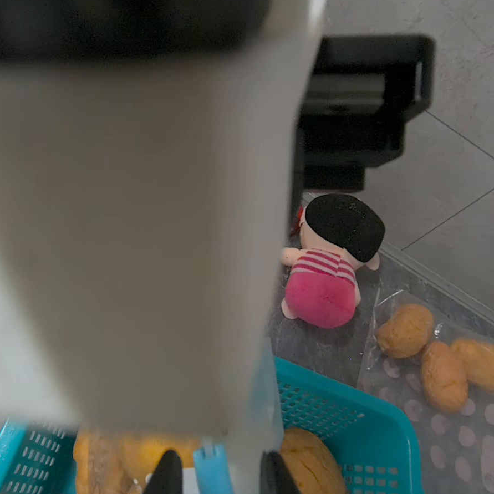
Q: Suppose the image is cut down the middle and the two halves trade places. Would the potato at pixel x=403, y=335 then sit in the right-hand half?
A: no
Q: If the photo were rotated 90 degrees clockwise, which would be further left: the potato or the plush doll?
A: the potato
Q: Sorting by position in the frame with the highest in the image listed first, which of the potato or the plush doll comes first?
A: the plush doll
